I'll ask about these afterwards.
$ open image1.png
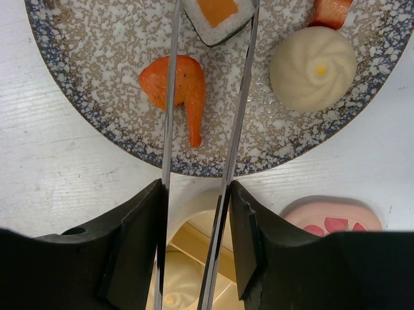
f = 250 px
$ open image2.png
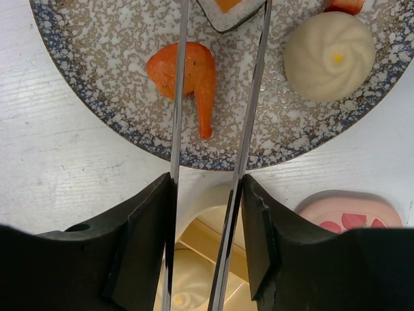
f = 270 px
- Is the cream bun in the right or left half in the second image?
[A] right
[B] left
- A
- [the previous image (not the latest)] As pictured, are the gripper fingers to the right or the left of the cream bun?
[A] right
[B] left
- B
